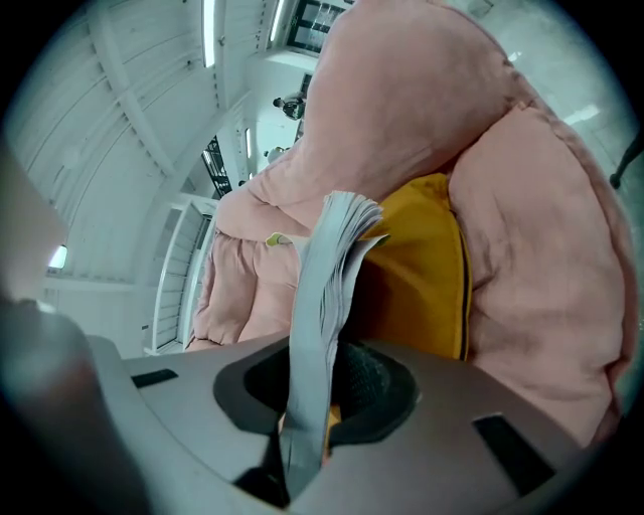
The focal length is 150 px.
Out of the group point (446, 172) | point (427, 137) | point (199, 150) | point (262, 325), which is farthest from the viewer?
point (199, 150)

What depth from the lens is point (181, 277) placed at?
68.51 inches

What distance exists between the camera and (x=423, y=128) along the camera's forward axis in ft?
0.265

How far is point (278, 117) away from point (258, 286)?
17.869ft

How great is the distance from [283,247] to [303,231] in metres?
0.082

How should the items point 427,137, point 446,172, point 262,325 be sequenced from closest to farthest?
point 427,137 < point 446,172 < point 262,325

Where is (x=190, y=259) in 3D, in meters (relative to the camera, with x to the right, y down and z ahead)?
(-1.984, 0.051, 1.923)

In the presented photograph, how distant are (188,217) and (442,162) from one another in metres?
2.439

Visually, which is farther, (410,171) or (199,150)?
(199,150)

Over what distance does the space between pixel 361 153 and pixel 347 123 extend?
0.101 ft

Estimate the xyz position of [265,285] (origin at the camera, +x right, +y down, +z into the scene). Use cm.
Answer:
(-16.0, 8.6, 42.4)

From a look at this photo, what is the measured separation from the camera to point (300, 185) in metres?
0.228

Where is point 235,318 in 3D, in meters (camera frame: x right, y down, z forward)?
(-0.252, 0.188, 0.404)

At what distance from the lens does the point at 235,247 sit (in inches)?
18.17

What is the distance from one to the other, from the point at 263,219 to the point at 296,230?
0.097 m

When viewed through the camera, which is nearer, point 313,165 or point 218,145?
point 313,165

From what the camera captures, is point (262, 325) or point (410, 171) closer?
point (410, 171)

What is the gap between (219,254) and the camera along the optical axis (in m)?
0.451

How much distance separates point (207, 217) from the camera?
2133 millimetres

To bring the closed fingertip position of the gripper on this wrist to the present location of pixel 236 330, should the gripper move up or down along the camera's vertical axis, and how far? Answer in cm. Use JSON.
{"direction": "down", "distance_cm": 17.0}

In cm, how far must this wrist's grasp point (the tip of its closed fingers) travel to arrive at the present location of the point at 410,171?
16.4

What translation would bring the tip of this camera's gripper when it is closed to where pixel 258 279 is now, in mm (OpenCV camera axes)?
(-184, 19, 340)

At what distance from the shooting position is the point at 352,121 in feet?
0.335

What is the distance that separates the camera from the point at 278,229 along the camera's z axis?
382 millimetres

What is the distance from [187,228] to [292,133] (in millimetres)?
4542

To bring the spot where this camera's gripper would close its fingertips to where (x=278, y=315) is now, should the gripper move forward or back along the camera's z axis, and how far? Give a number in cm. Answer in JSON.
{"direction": "forward", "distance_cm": 27.7}

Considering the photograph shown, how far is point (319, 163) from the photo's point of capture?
0.167m
